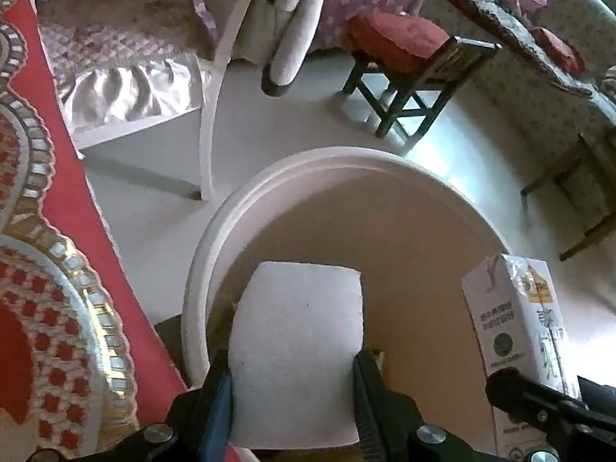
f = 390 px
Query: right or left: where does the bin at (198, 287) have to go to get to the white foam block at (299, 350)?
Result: right
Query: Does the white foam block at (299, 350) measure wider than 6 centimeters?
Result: no
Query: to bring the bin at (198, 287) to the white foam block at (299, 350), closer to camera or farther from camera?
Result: closer
